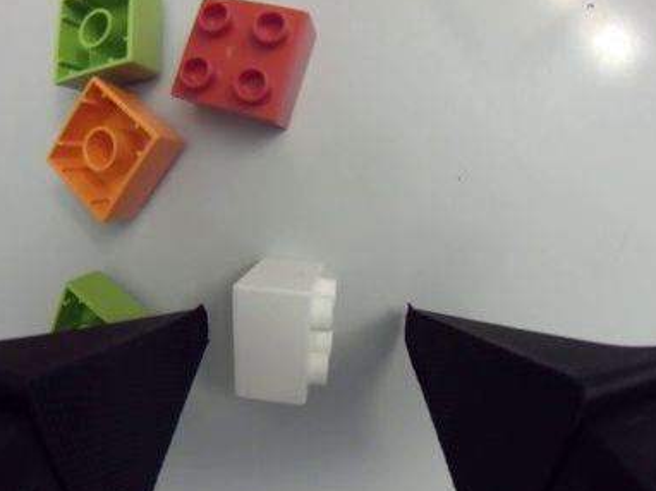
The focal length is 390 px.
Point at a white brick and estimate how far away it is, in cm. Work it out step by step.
Position in the image: (284, 332)
Edge pixels: (233, 327), (332, 334)
Apparent size = sqrt((332 - 233)^2 + (334 - 327)^2) = 99 px
Physical size: about 2.5 cm
Depth = focal length * physical size / apparent size = 390 * 2.5 / 99 = 9.8 cm
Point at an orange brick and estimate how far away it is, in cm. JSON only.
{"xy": [112, 146], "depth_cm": 10.9}
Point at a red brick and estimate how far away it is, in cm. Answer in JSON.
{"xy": [244, 62], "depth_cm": 9.5}
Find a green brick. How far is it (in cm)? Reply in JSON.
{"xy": [109, 28], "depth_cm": 9.7}
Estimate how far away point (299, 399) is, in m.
0.093
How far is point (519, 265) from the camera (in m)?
0.110
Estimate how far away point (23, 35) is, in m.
0.125
